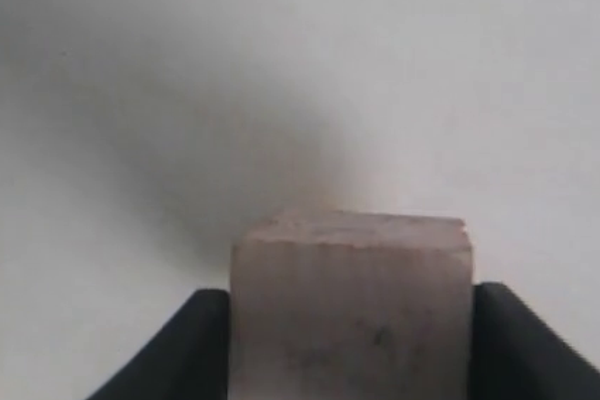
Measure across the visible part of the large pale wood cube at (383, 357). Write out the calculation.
Actual span ~ 3.7 cm
Edges: (232, 352), (468, 361)
Span in pixels = sqrt((468 - 232)**2 + (361 - 352)**2) = 236 px
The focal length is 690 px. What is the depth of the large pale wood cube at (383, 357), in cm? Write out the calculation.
Depth = focal length * actual span / span in pixels = 690 * 3.7 / 236 = 10.8 cm
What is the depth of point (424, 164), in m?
0.168
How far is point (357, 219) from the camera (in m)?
0.139
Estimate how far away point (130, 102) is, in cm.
17.7
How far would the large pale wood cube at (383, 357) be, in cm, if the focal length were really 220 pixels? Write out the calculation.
Depth = focal length * actual span / span in pixels = 220 * 3.7 / 236 = 3.4 cm
